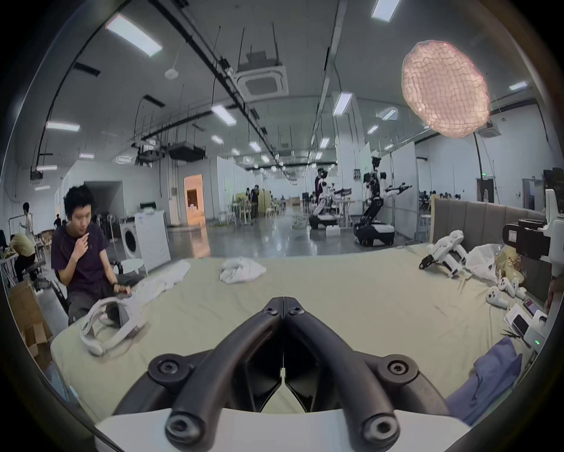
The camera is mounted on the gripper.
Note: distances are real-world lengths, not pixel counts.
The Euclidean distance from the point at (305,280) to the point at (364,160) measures 4.10 m.
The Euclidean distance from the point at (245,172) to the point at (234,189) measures 0.97 m.
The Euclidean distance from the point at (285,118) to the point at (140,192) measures 6.92 m.
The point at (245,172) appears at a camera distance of 7.44 m.
